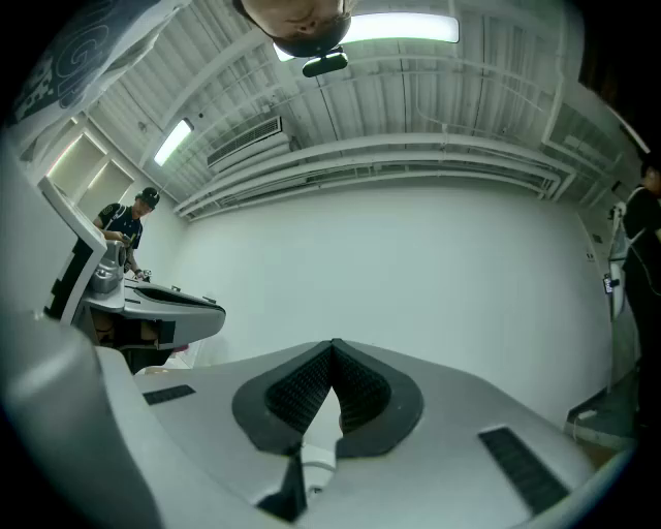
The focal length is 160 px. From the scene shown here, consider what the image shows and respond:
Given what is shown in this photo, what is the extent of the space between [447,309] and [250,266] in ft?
6.06

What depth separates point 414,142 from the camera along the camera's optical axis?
1094 millimetres

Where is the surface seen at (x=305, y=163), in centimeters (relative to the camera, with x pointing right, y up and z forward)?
(-28.9, 112.0, 155.0)

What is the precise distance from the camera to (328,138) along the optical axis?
1492mm

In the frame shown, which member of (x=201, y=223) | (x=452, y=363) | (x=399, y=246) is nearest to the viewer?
(x=452, y=363)

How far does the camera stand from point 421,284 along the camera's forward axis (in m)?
1.05

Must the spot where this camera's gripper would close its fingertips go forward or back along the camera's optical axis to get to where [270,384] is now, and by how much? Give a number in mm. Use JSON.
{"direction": "back", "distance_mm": 51}

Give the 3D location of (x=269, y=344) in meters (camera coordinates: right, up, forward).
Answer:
(-0.514, -0.665, 1.159)

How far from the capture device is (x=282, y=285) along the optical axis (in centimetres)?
136.6

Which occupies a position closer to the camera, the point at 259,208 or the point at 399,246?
the point at 399,246

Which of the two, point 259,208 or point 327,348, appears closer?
point 327,348

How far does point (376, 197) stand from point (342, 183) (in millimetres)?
428

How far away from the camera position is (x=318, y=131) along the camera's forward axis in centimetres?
142.9

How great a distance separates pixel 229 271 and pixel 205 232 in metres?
1.34

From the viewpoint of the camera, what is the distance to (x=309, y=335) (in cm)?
111.4

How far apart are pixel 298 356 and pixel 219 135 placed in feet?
8.69

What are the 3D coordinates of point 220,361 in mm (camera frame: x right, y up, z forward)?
(-1086, -951, 1196)

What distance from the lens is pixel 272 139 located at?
1.35 m

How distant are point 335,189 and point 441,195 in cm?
117.5

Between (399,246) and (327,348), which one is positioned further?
(399,246)

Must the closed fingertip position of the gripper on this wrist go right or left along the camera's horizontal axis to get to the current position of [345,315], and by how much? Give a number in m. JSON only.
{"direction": "right", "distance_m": 0.112}

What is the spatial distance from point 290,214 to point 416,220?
135.2cm

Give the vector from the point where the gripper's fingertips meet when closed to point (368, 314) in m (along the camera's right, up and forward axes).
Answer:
(0.271, -0.307, 0.963)

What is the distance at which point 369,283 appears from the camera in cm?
116.8

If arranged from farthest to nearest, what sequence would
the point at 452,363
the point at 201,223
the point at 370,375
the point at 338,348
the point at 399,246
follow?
the point at 201,223 > the point at 399,246 > the point at 452,363 > the point at 338,348 > the point at 370,375

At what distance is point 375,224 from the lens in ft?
4.54

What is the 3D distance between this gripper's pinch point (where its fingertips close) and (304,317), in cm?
116.0
